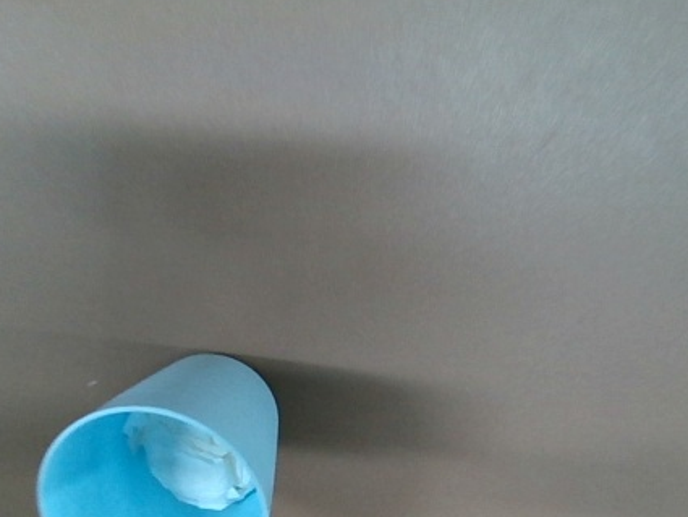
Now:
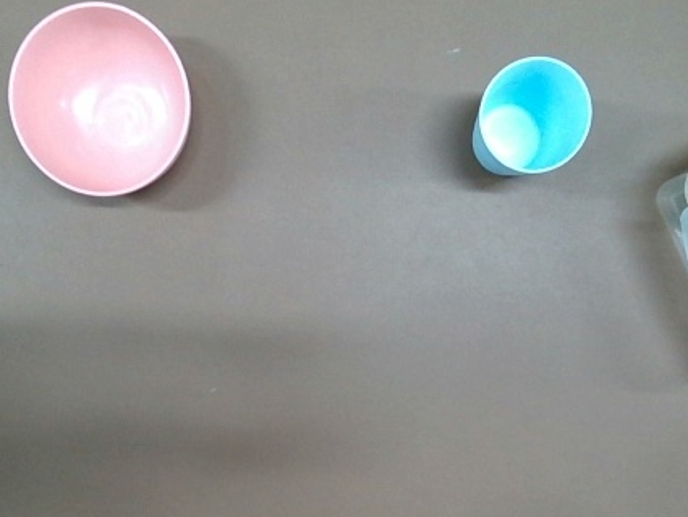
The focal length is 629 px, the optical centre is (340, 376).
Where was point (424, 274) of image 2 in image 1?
[526, 182]
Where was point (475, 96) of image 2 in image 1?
out of view
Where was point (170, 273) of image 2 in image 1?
out of view
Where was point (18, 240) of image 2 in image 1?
out of view
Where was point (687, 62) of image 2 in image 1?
out of view
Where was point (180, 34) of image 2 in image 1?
out of view
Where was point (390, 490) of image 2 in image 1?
out of view
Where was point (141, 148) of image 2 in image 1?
out of view
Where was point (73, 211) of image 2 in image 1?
out of view
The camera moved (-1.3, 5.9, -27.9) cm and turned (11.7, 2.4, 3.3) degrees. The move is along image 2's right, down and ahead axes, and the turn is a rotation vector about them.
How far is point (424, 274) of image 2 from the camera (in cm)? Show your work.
Match in image 1: (526, 182)
Lens distortion: small
Without the rotation = (526, 182) rotated by (-11.7, -2.4, -3.3) degrees = (483, 308)
Disparity in x = 483 - 424 = 59 px
Pixels from centre = 483 - 340 = 143 px
Depth = (focal length × move right - pixels from centre × move ahead) / disparity = (629 × (-1.3) - 143 × (-27.9)) / 59 = (-817.7 - (-3989.7)) / 59 = 3172 / 59 = 53.8 cm
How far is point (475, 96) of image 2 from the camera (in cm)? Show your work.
Match in image 1: out of view, so can't triangulate
Depth by eye ≈ 50.9 cm
